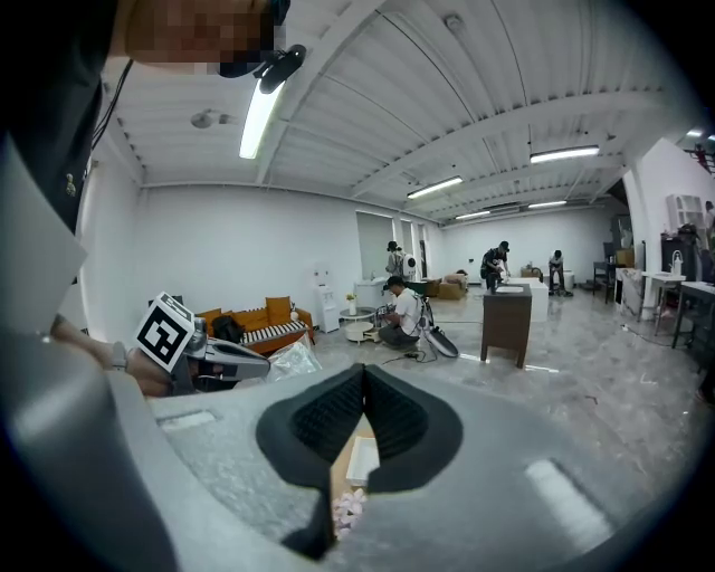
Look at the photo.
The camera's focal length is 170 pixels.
what is distance between the spot at pixel 343,209 and the spot at pixel 364,279
(in meters)
1.73 m

what is distance between the spot at pixel 446,323 and the spot at pixel 265,316
(in meters)
3.12 m

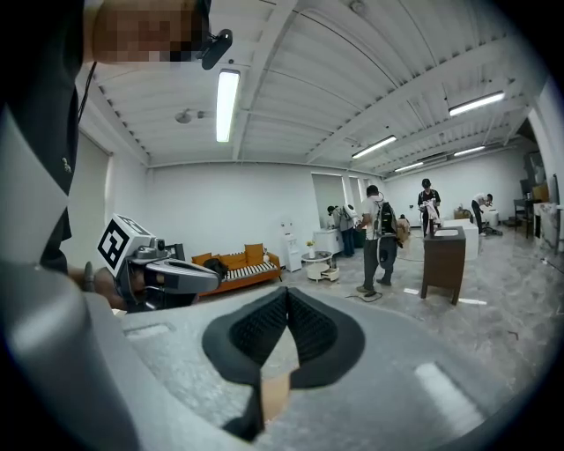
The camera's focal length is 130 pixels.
what is distance between the spot at pixel 226,230 and the spot at pixel 323,270
(in meters)
2.17 m

what is distance between the spot at pixel 273,200 and the spot at pixel 339,159
(in meters)
2.69 m

